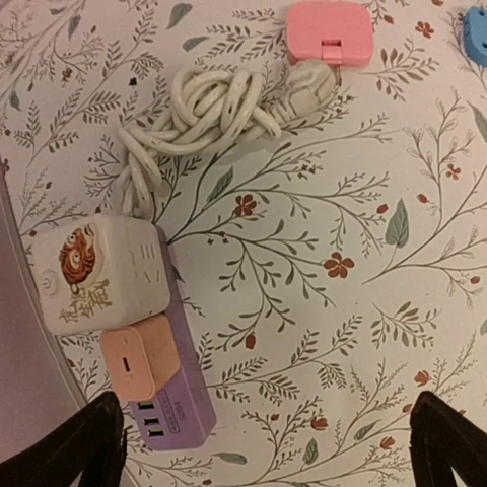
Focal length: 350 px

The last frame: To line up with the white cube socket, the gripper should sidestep left.
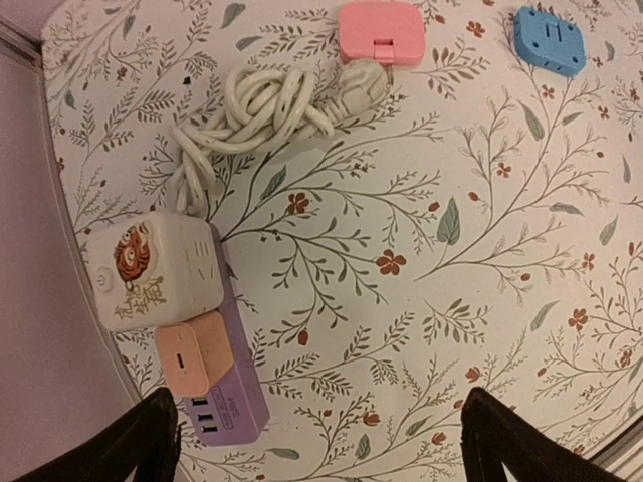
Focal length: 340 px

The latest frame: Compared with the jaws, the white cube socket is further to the left in the image.
